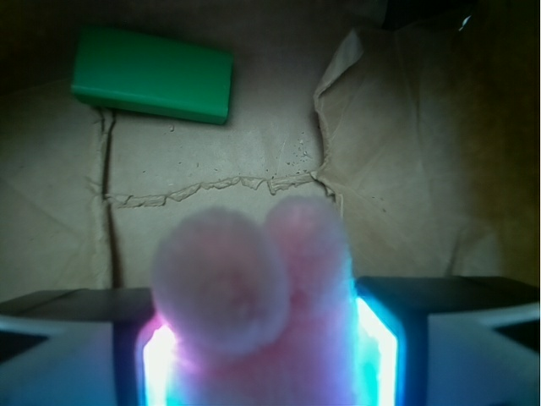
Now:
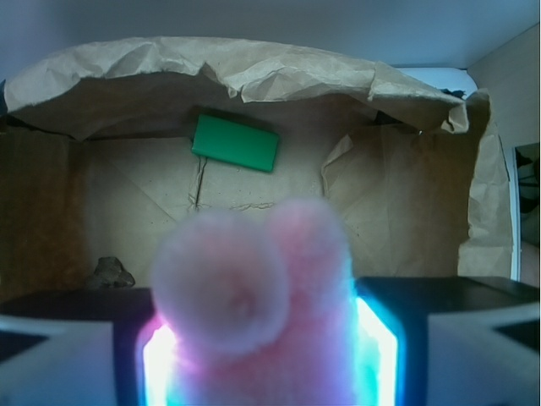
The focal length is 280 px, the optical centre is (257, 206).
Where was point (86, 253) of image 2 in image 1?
out of view
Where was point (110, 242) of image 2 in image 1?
out of view
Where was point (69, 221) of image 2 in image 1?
out of view
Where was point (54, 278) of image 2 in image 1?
out of view
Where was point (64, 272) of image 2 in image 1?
out of view
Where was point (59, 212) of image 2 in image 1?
out of view
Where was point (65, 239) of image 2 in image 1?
out of view
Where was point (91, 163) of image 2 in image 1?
out of view
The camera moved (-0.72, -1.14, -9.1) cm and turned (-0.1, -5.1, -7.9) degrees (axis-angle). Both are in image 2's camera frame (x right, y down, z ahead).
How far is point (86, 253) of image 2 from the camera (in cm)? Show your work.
Match in image 1: out of view, so can't triangulate
Depth by eye ≈ 20.8 cm
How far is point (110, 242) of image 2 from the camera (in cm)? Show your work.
Match in image 1: out of view, so can't triangulate
Depth by eye ≈ 21.3 cm
